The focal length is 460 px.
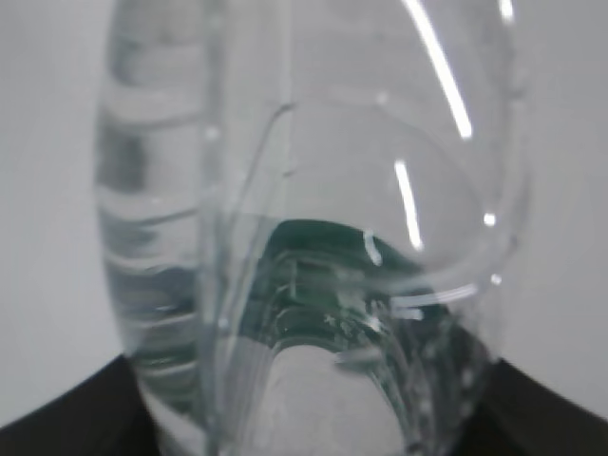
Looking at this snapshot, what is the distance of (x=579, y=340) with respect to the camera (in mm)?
210

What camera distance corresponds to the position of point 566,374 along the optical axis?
0.212 meters

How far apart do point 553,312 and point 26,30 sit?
0.848 feet

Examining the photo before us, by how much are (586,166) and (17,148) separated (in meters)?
0.243

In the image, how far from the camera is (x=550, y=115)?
8.75 inches

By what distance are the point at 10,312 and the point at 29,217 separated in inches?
1.49

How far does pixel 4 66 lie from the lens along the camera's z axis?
0.619 feet

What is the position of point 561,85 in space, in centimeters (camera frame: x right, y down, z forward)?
(11.8, -5.8, 21.8)

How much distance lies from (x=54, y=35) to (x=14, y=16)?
1.6 cm

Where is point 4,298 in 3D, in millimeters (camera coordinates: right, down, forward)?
(-119, 35, 185)

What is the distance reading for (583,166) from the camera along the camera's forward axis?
0.699ft

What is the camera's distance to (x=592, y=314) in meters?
0.209

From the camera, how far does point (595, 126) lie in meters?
0.209

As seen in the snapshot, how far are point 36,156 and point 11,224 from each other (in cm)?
2.9

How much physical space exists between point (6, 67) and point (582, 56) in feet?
0.804

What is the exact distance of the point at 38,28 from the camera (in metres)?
0.194

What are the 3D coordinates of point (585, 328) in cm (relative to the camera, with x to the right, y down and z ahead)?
(12.4, 5.2, 20.9)

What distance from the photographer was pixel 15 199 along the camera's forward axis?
18.7 centimetres
